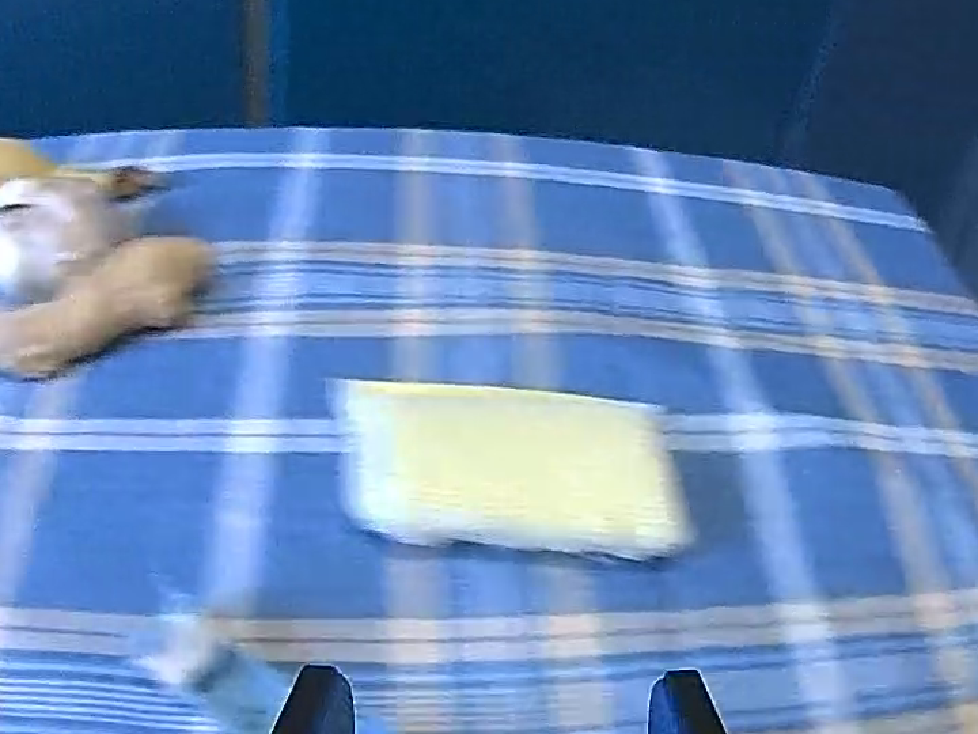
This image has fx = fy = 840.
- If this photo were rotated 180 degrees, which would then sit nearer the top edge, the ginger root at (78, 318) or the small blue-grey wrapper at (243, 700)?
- The small blue-grey wrapper
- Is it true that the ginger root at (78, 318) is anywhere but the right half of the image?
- Yes
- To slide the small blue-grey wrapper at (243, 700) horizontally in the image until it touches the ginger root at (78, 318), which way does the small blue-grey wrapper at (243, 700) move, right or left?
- Left
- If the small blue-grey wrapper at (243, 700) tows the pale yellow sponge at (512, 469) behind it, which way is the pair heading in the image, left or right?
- Left
